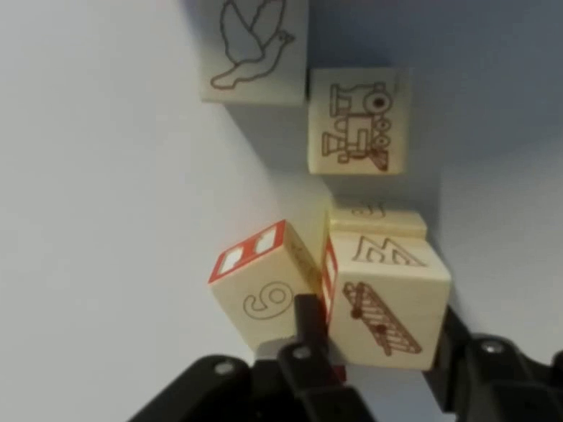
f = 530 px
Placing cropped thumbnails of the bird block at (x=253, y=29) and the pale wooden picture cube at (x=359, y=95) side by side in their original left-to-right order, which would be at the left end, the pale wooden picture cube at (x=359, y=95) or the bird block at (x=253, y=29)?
the bird block

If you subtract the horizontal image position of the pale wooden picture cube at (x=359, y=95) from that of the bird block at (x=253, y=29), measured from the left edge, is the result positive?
no

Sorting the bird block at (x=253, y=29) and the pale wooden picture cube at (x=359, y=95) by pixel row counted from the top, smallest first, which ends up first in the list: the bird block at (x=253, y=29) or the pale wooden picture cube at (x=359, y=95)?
the bird block

